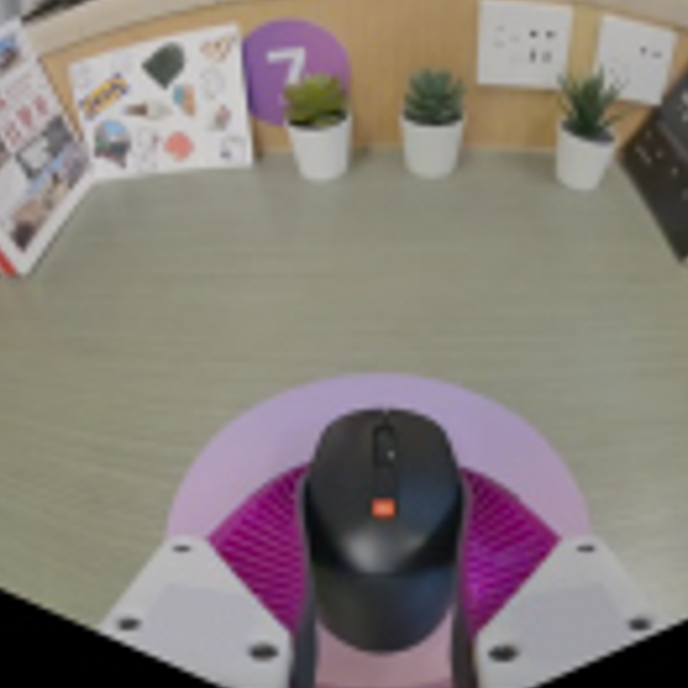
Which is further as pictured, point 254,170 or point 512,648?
point 254,170

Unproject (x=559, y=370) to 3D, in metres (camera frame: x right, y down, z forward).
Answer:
(0.139, 0.020, 0.277)

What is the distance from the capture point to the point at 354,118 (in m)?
0.419

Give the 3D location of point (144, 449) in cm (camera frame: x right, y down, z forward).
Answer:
(-12.9, 7.0, 27.2)

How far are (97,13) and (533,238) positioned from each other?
0.485m

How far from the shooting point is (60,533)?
0.237 meters

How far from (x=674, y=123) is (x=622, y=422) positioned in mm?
317

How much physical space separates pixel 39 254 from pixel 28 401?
18.0cm

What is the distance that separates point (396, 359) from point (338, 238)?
0.413 ft

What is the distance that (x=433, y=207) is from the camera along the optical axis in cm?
38.3

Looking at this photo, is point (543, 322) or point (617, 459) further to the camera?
point (543, 322)

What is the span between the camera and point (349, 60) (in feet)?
1.212

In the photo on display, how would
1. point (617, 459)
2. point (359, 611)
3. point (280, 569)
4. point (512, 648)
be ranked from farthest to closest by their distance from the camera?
point (617, 459), point (359, 611), point (280, 569), point (512, 648)

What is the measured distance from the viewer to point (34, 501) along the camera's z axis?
249 mm

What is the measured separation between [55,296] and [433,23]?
425 mm

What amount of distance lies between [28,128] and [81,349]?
0.265 meters

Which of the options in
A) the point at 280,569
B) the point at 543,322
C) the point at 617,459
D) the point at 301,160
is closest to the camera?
the point at 280,569

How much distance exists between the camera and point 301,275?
347 millimetres

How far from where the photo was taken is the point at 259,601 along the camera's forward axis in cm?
8.5

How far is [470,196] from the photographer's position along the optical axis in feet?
1.276

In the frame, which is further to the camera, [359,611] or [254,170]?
[254,170]

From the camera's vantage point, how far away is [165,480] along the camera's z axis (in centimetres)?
25.9

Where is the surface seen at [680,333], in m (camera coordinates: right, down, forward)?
(0.252, -0.001, 0.279)
